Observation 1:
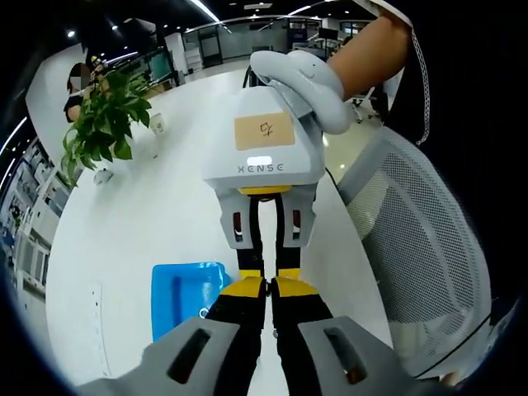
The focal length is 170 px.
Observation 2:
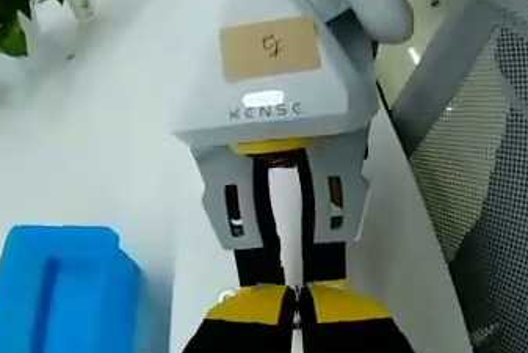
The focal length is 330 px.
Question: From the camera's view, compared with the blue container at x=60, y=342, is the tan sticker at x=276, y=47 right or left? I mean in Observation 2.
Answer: right

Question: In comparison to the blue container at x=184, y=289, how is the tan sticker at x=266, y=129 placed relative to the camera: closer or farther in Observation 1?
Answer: closer

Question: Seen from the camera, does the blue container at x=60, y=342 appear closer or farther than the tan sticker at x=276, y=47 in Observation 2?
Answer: farther

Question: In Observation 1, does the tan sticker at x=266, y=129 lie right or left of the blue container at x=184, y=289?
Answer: right

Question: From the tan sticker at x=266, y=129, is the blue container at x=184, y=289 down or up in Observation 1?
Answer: down

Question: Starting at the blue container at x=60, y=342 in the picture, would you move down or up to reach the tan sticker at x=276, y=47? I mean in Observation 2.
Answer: up

